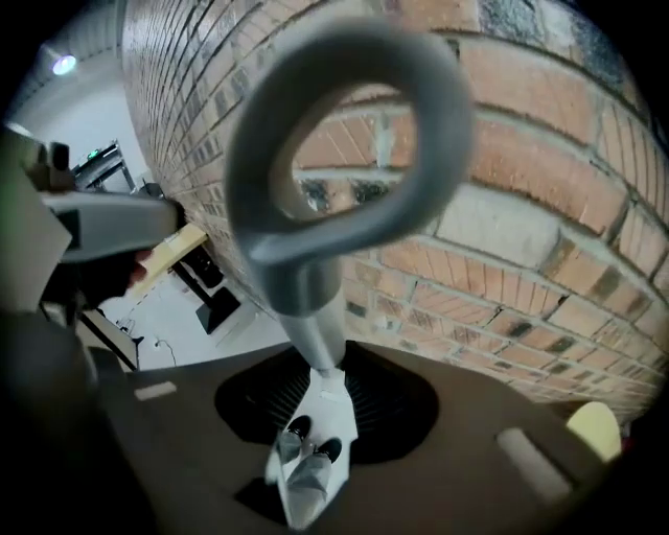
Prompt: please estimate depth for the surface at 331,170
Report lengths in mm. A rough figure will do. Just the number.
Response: 166

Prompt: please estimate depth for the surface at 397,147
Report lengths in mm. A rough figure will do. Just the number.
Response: 115

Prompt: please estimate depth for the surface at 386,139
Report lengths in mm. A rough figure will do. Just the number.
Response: 115

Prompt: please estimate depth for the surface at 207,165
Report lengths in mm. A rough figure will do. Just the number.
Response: 314

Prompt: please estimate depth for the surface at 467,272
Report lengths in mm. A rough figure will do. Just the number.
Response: 147

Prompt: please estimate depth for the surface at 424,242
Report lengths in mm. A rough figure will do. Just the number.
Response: 159

